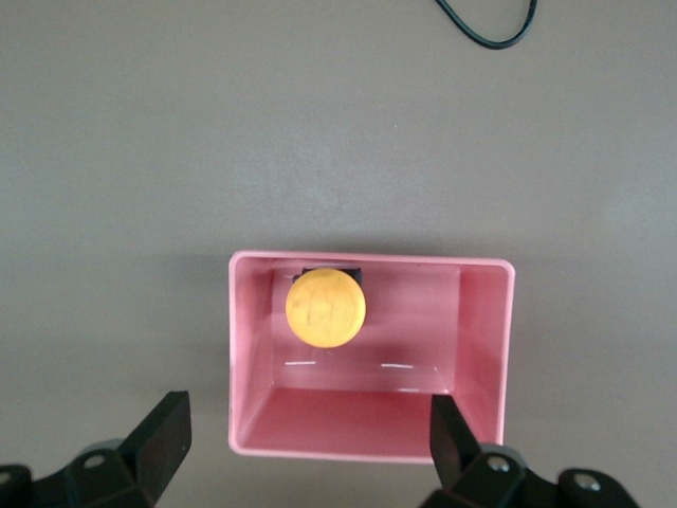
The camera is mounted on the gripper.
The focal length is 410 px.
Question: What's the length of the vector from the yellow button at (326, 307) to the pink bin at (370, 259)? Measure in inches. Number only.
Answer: 1.3

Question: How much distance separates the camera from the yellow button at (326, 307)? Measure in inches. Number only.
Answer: 7.7

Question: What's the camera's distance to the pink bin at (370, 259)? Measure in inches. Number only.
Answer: 8.2

